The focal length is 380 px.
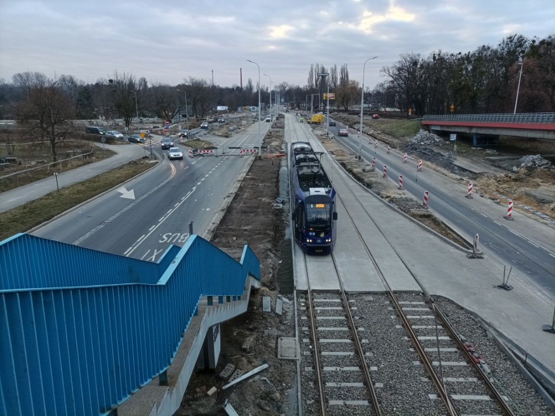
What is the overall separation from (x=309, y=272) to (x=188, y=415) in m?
9.42

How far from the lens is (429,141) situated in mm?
52733

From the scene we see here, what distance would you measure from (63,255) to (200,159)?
3909cm

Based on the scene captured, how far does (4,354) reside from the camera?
292 cm

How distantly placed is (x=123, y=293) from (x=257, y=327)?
776 centimetres

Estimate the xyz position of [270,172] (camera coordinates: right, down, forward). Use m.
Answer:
(-0.69, -3.37, 36.66)

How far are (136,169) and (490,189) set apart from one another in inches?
1255

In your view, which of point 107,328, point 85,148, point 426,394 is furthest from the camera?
point 85,148

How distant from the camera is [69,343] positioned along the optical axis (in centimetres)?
338

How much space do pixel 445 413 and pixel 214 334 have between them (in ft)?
17.8

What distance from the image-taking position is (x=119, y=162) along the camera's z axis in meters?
42.7

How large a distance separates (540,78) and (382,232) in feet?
153

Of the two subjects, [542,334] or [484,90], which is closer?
[542,334]

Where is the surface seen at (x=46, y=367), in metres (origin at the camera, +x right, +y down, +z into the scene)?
(-1.92, 1.33, 3.19)

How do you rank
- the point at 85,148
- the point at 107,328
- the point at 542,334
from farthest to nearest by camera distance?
the point at 85,148 → the point at 542,334 → the point at 107,328

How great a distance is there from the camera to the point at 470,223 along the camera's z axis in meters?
22.7

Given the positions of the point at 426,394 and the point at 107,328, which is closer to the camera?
the point at 107,328

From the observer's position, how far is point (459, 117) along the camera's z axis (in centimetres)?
5285

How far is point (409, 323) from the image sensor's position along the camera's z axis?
472 inches

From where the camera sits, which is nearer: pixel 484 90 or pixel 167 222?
pixel 167 222

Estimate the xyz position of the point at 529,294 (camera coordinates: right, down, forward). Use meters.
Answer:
(9.33, 3.20, 14.19)

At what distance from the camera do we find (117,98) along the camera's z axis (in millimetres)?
79530

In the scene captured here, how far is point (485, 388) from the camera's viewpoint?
30.4 ft
